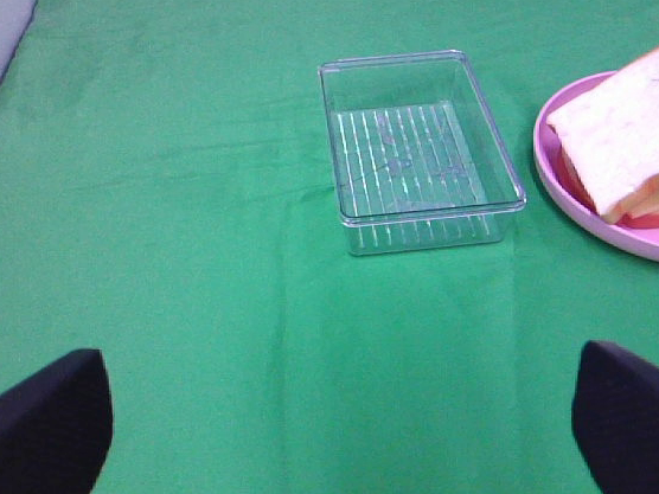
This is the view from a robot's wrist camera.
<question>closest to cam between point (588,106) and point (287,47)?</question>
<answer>point (588,106)</answer>
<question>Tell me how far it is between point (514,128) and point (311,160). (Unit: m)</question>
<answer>0.188</answer>
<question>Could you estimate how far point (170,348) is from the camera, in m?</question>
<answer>0.403</answer>
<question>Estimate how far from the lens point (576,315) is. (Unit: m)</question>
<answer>0.407</answer>
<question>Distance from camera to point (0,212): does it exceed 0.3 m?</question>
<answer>Yes</answer>
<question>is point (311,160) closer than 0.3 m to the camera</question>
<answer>No</answer>
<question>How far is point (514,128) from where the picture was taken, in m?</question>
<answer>0.527</answer>
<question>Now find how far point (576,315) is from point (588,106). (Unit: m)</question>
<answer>0.170</answer>
